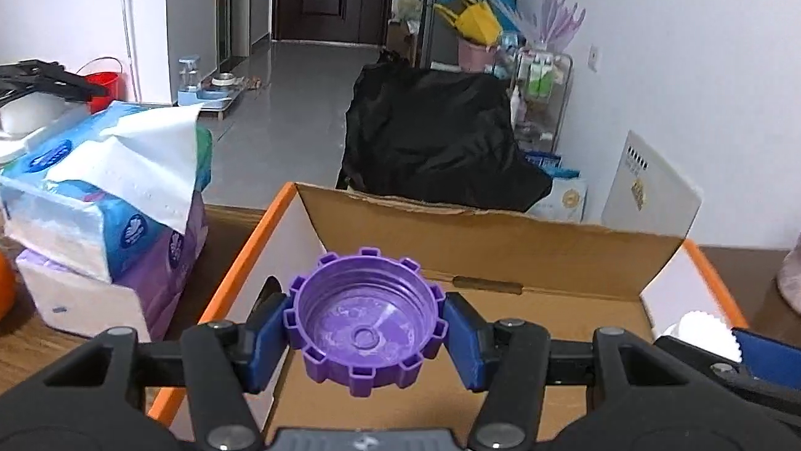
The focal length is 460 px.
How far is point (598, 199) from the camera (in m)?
1.43
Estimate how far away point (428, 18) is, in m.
2.70
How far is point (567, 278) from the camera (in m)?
0.34
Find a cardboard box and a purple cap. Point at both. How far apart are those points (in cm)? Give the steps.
Cardboard box: at (493, 239), depth ≈ 33.7 cm
Purple cap: at (363, 319), depth ≈ 15.1 cm
Difference in the image plane ≈ 9.6 cm
Depth difference = 33.7 − 15.1 = 18.6 cm
Straight-line distance = √(difference in the image plane² + depth difference²) = √(9.6² + 18.6²) = 20.9 cm
